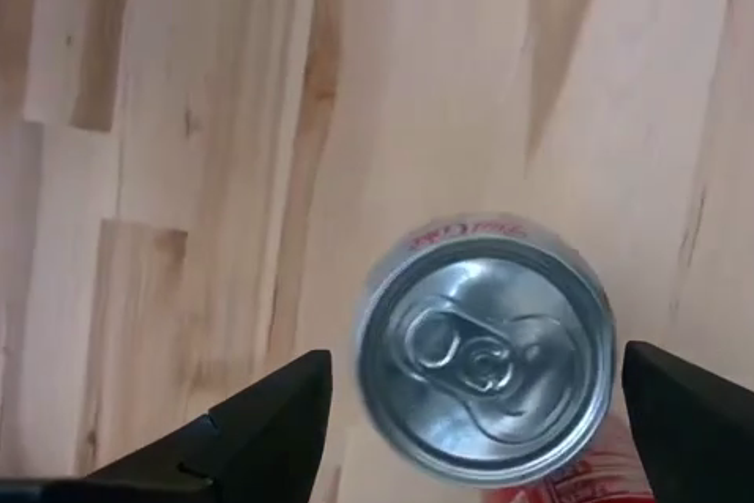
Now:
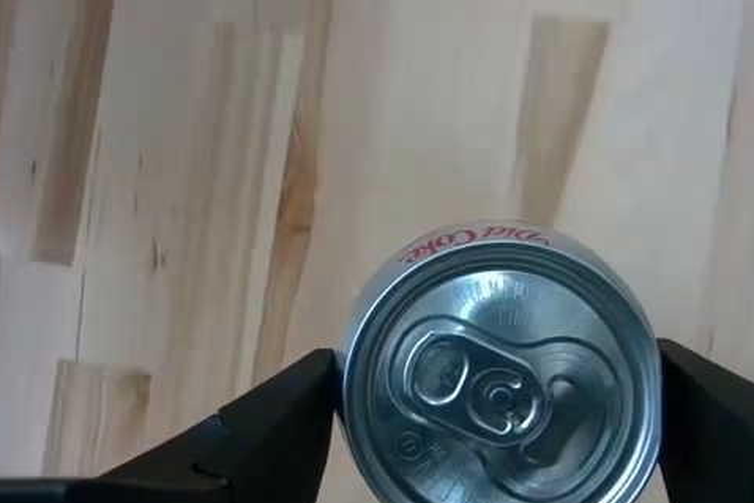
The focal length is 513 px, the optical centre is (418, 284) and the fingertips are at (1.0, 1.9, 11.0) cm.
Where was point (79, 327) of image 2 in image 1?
[119, 188]
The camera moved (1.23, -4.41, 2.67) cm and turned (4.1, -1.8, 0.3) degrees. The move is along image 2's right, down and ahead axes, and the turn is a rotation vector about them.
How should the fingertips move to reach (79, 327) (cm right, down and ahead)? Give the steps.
In image 1: (119, 188)
Lens distortion: small
Corrected for the turn = (119, 188) rotated by (-4.1, 1.8, -0.3) degrees = (143, 228)
Parallax in y = 228 - 327 = -99 px
Pixels from centre = 228 - 284 = -56 px
Depth = (focal length * move down - pixels from centre * move ahead) / parallax = (513 * (-4.41) - (-56) * 2.67) / (-99) = (-2262.33 - (-149.52)) / (-99) = -2112.81 / (-99) = 21.3 cm
Right of the camera = (x - centre x) * depth / focal length = (79 - 418) * 21.3 / 513 = -14.1 cm
Down from the camera = (y - centre y) * depth / focal length = (327 - 284) * 21.3 / 513 = 1.8 cm
From the fingertips = (right, down, depth) - fingertips = (-14.1, 1.8, 21.3) - (1.0, 1.9, 11.0) = (-15.1, -0.1, 10.3) cm
Would the fingertips close on that exact spot? no
